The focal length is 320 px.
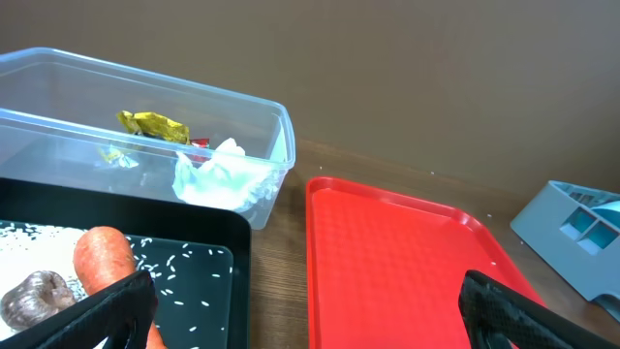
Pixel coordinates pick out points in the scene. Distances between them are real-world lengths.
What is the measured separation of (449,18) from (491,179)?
36.4 cm

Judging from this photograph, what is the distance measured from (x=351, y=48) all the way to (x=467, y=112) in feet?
0.877

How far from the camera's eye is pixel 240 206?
34.6cm

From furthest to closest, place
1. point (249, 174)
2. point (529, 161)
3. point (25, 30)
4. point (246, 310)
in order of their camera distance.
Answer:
point (529, 161) → point (25, 30) → point (249, 174) → point (246, 310)

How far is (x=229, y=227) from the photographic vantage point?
31.4 cm

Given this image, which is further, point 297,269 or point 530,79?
point 530,79

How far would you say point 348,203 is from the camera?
46.9cm

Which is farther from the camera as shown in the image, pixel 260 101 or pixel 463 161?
pixel 463 161

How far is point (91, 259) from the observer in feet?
0.753

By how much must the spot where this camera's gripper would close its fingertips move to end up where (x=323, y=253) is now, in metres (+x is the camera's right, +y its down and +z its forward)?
(0.015, 0.055, 0.265)

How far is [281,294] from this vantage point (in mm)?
299

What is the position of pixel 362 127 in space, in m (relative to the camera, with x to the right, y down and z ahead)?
(0.105, -0.097, 0.633)

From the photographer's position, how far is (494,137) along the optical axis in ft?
2.131

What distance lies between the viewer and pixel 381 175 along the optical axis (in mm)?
584

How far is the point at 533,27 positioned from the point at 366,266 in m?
0.519

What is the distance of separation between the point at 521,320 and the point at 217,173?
0.290m

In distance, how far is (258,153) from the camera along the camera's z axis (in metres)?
0.481

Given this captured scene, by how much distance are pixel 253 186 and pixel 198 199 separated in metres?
0.061

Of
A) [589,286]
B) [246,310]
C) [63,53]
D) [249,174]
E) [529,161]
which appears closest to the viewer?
[246,310]

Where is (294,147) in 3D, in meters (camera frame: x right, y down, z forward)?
(-0.018, -0.030, 0.346)

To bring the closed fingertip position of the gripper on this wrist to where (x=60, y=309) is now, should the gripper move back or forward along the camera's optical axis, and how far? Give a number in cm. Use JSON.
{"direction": "forward", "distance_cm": 11.3}

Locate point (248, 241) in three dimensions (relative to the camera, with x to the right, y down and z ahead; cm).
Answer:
(-5.7, 6.1, 29.1)

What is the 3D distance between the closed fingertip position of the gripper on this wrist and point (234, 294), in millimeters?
204

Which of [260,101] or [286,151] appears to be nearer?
[286,151]

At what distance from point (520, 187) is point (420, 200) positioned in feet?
1.181

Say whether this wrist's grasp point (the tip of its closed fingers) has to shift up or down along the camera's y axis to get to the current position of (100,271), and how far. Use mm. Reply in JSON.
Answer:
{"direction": "down", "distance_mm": 36}

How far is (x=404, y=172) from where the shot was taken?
63.5cm
